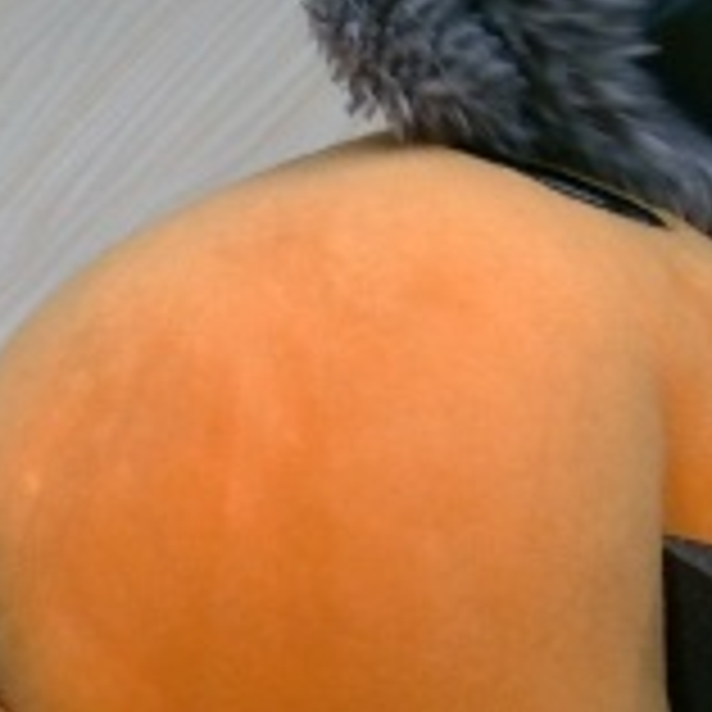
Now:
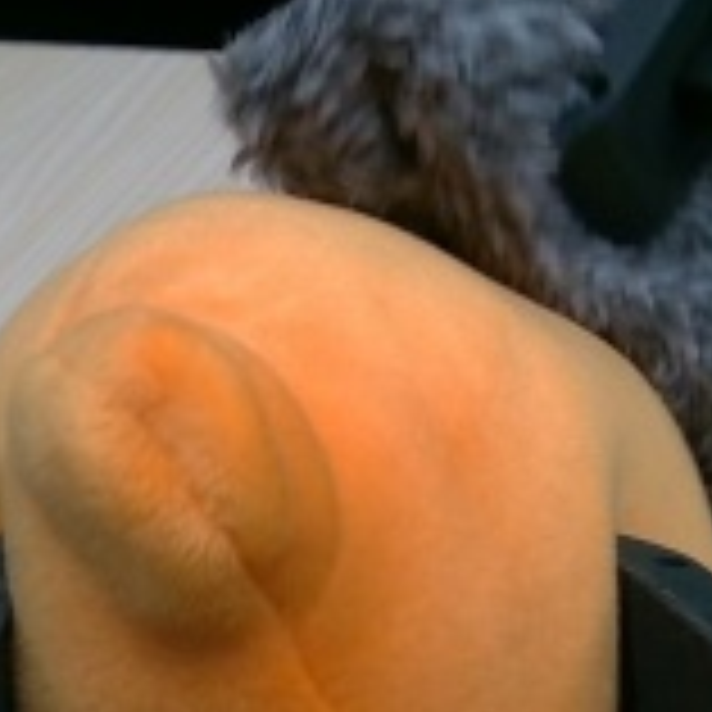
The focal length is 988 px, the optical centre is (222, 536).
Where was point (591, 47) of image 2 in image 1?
out of view
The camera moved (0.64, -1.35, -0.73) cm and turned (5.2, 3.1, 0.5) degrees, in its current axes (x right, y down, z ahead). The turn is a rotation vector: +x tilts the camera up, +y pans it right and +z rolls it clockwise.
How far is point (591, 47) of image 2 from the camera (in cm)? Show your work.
Same point in image 1: out of view, so can't triangulate
Depth by eye ≈ 11.1 cm
